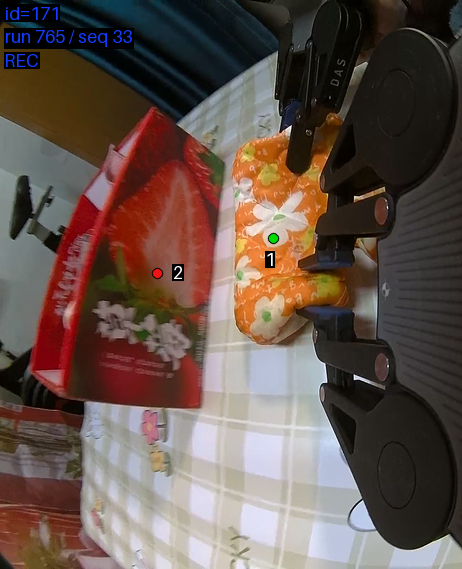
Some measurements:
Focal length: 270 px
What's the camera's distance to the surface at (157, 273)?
around 8.5 in
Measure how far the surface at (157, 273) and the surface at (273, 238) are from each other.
around 4.0 in
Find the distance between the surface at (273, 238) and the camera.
around 7.2 in
